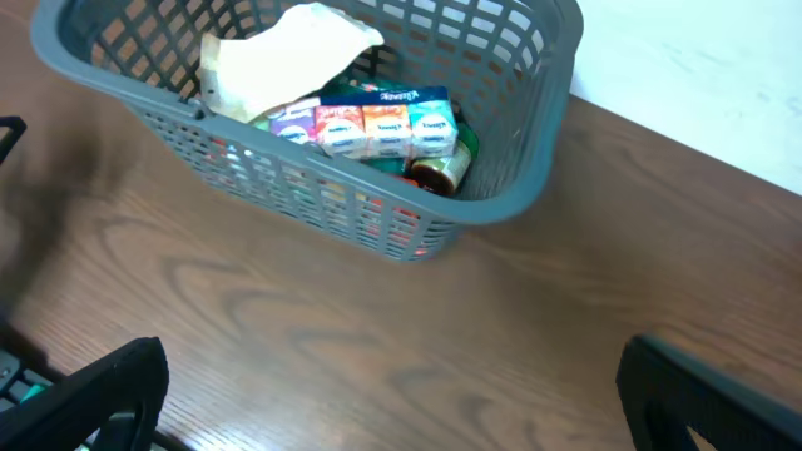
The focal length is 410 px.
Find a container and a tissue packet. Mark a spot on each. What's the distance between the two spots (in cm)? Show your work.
Container: at (485, 48), depth: about 49.1 cm
Tissue packet: at (338, 119), depth: about 47.1 cm
Difference across the image: about 19.8 cm
Depth difference = 49.1 - 47.1 = 2.0 cm
Distance = sqrt(difference across the image^2 + depth difference^2) = sqrt(19.8^2 + 2.0^2) = 19.9 cm
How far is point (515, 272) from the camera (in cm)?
57.8
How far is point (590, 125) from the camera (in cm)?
69.9
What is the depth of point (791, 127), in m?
0.601
